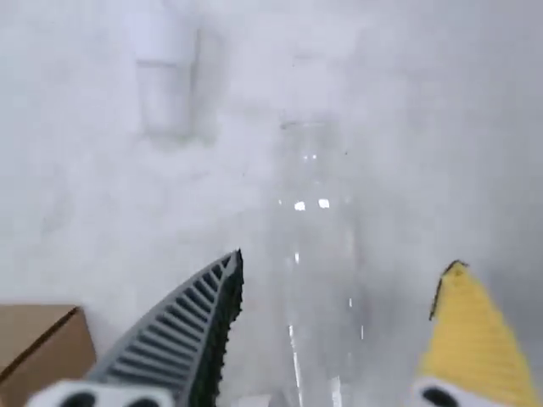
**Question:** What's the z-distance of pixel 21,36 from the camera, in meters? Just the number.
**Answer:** 0.151

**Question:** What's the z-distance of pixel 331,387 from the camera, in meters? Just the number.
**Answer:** 0.181

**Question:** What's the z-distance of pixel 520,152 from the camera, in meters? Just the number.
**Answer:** 0.139

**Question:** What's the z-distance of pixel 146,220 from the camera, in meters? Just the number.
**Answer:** 0.168

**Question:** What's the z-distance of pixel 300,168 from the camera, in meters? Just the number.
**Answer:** 0.151

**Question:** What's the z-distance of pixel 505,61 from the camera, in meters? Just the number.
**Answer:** 0.131

